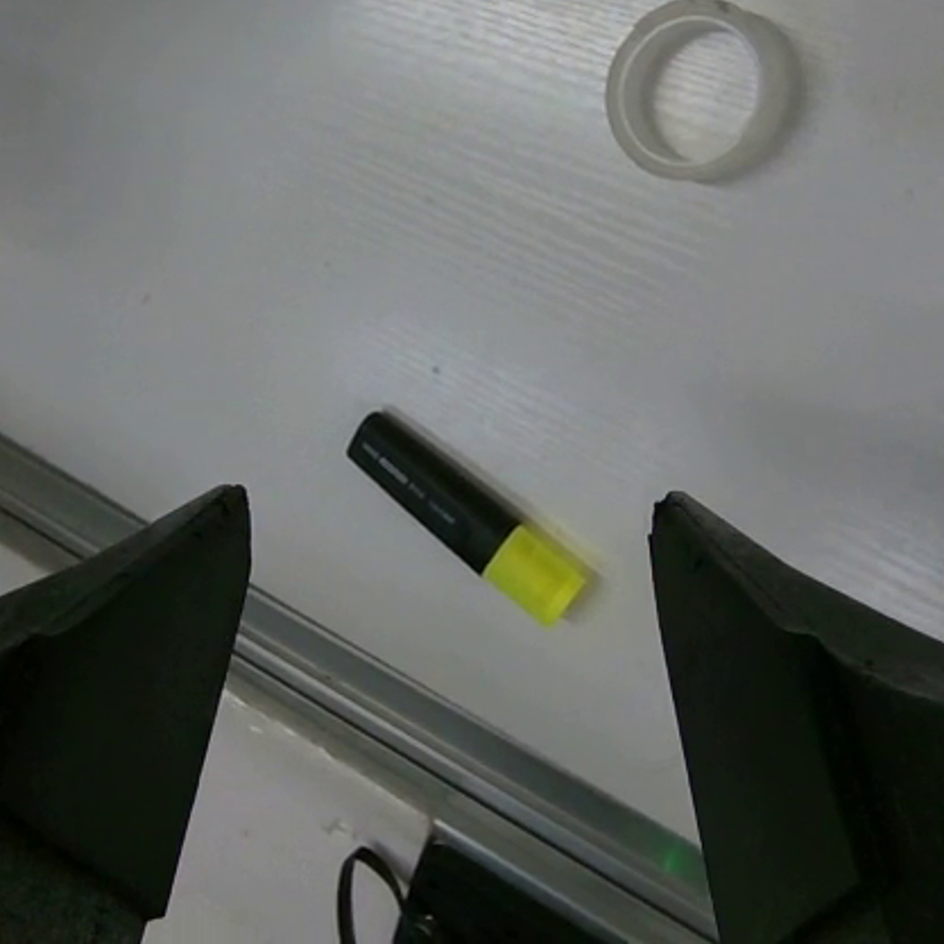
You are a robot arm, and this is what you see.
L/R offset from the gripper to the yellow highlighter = right by 8 millimetres
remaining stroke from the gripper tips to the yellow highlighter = 90 millimetres
